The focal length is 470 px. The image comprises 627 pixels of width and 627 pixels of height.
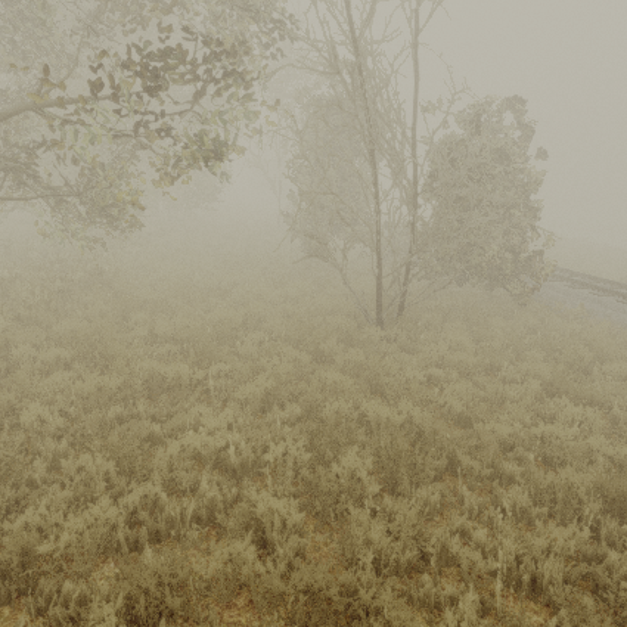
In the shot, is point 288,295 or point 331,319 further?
point 288,295

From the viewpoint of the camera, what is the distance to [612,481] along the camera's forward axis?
5179 mm

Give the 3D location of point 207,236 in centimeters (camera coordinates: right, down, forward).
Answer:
(-505, -371, 2220)

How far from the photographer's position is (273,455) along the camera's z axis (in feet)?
17.9

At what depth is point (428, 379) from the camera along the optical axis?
8.74m

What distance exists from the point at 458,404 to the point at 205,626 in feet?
15.5

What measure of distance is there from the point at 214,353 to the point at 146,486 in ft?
11.6

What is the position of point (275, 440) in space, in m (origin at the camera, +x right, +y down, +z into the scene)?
(-0.48, 1.55, 6.00)

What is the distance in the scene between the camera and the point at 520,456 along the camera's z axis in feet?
21.3

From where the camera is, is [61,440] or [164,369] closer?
[61,440]

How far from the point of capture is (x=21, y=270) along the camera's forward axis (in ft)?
40.2

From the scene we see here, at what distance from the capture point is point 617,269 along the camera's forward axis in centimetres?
2407

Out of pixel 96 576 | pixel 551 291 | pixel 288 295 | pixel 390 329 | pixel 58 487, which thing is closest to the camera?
pixel 96 576

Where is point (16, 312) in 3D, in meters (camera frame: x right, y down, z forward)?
(-5.72, -0.06, 9.10)

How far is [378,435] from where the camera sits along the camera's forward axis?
6.55 meters

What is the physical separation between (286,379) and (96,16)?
6.88m

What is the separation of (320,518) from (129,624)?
1.99m

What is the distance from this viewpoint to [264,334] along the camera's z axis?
9.97 meters

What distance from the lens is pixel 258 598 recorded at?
4.02 m

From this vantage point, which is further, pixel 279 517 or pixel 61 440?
pixel 61 440

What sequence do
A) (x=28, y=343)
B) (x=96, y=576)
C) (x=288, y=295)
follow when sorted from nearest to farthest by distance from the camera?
(x=96, y=576), (x=28, y=343), (x=288, y=295)

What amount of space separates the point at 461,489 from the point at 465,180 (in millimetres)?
7029

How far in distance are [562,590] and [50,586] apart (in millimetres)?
4260
